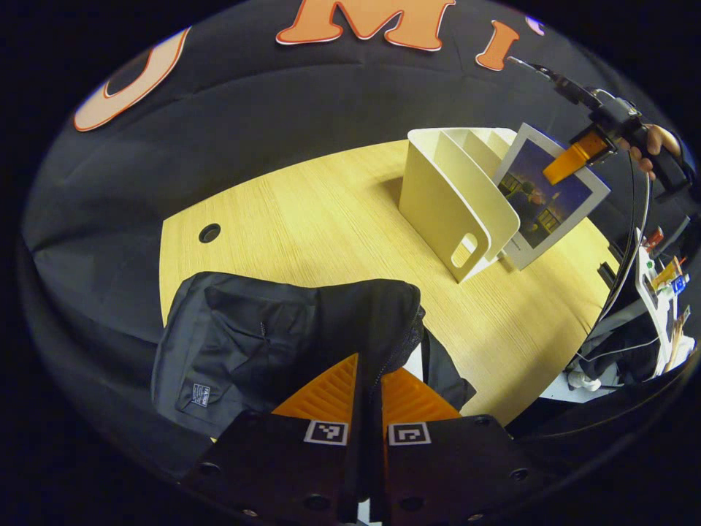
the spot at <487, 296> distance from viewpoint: 38.0 cm
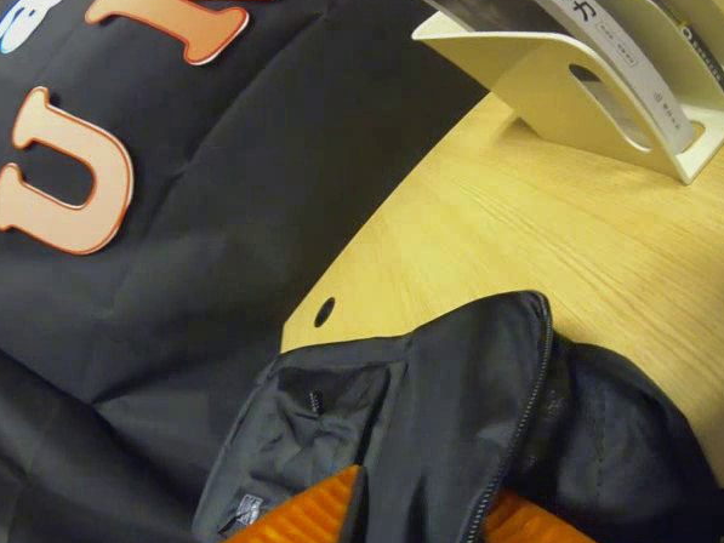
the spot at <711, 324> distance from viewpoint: 14.3 cm
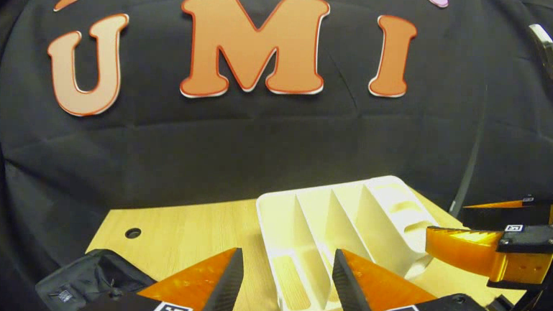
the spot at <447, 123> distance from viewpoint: 80.1 cm
